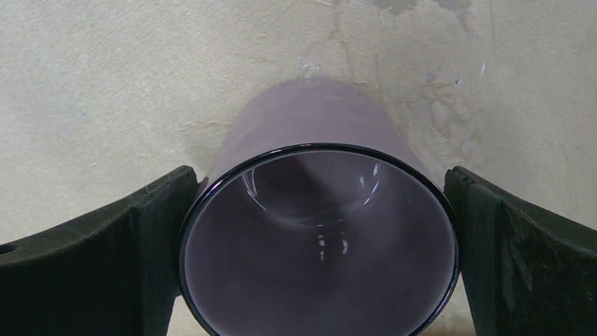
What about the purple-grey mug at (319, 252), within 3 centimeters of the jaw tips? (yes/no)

No.

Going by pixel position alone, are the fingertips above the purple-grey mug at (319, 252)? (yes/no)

Yes.

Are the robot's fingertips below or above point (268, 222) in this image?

Above.

